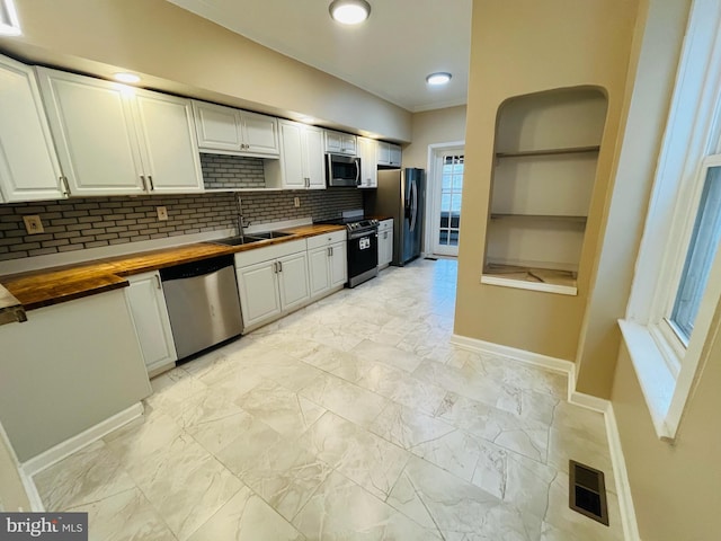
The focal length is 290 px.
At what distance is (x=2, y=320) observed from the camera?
1005mm

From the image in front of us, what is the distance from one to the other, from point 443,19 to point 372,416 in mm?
3190

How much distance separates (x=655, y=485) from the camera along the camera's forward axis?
1.08 m

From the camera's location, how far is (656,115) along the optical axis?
1458 millimetres

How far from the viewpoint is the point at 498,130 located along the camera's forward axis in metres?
2.32

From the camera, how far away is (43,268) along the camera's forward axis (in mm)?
2113

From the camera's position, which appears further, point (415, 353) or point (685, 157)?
point (415, 353)

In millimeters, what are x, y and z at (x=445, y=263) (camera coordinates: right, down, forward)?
(1590, -137, 5492)

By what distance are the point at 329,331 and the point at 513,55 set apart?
268 centimetres

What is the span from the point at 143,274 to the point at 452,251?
507 centimetres

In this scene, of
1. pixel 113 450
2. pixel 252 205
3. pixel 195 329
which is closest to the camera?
pixel 113 450

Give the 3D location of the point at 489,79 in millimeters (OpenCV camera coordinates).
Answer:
(910, -1348, 2074)

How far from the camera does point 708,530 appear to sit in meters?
0.76

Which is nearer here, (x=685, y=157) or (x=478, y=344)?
(x=685, y=157)

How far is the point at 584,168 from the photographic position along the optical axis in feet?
7.38

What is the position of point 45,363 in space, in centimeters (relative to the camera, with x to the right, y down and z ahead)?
(-168, 50, 157)

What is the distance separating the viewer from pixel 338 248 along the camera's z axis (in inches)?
156

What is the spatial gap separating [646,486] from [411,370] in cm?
139

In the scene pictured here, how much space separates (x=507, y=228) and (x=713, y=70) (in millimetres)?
1446

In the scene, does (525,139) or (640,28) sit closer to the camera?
(640,28)

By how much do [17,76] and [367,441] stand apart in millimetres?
2910

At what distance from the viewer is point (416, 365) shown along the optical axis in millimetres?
2406

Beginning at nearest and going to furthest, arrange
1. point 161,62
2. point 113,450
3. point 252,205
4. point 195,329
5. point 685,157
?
point 685,157 < point 113,450 < point 161,62 < point 195,329 < point 252,205
